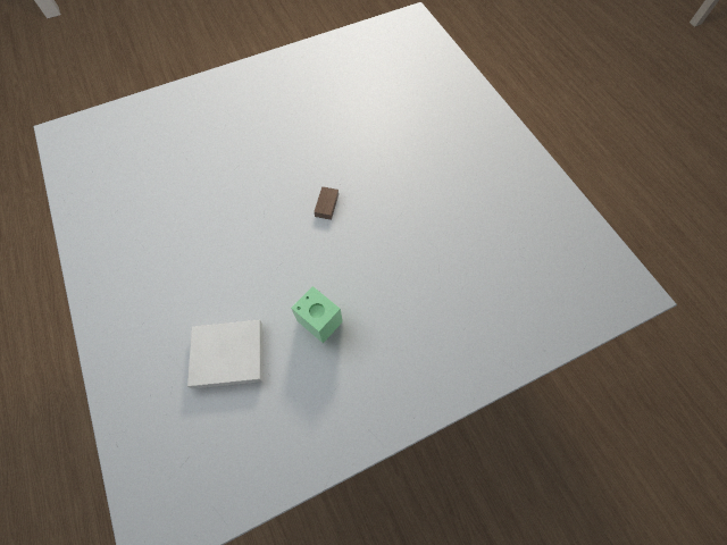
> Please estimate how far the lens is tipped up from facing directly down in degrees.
Roughly 25 degrees
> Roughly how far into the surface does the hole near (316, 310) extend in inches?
Roughly 0.4 inches
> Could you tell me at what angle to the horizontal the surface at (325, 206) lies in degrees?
Roughly 1 degree
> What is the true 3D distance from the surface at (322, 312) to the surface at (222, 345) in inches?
Roughly 7.9 inches
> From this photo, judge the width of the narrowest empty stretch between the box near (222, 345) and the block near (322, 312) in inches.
Roughly 2.7 inches
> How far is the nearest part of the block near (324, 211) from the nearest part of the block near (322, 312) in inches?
Roughly 7.6 inches
